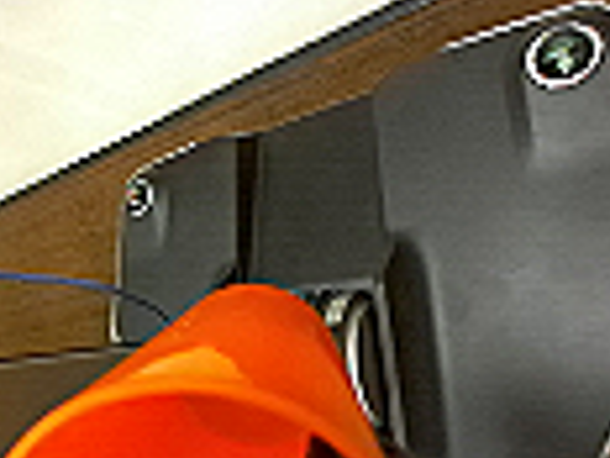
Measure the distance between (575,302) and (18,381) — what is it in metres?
0.389

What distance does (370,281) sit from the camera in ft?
1.639

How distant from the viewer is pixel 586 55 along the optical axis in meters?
0.415

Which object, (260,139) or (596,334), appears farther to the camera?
(260,139)

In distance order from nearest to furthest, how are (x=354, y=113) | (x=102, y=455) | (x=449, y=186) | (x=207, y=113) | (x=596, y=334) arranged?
(x=102, y=455)
(x=596, y=334)
(x=449, y=186)
(x=354, y=113)
(x=207, y=113)

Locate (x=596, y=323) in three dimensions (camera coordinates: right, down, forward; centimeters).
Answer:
(22.4, 7.3, 37.8)

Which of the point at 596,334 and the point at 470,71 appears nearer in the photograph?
the point at 596,334

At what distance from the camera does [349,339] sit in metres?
0.381

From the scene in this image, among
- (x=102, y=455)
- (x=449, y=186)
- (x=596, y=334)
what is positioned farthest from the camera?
(x=449, y=186)

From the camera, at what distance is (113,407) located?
10.8 cm

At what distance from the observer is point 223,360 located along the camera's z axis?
3.93 inches

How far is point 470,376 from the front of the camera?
0.409m

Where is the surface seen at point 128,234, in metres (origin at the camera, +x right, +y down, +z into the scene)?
(-0.262, 0.008, 0.692)

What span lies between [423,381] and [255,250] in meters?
0.269

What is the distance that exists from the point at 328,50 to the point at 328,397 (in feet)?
2.517

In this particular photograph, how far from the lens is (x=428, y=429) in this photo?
413mm

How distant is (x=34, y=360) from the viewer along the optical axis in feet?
0.718

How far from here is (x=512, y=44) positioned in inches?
17.99

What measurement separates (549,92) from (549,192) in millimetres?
91

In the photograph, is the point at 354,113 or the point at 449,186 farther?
the point at 354,113

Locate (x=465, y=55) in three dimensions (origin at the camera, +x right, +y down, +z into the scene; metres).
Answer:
(0.157, -0.171, 0.480)

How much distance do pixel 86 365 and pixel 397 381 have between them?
27.2 centimetres

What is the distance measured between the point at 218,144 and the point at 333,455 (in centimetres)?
57.8
